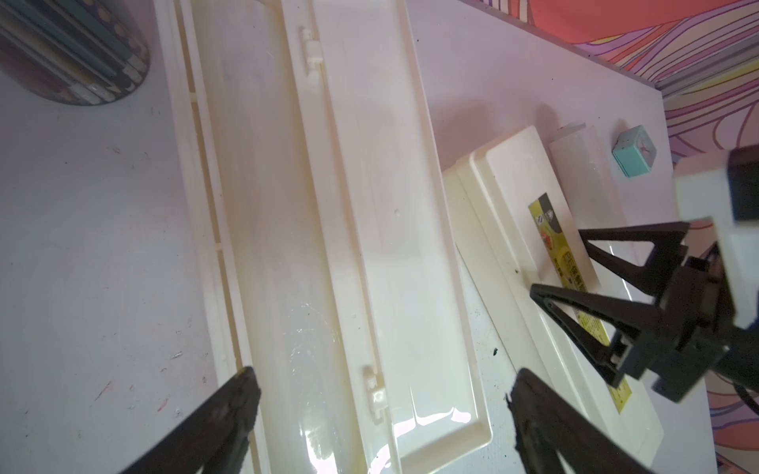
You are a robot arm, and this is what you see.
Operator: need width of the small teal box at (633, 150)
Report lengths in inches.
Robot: 2.6 in.
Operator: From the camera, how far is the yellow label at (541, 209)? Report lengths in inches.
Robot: 9.7 in.
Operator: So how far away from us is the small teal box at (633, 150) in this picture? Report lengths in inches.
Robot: 17.2 in.
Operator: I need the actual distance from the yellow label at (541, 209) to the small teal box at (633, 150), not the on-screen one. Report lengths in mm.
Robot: 346 mm.
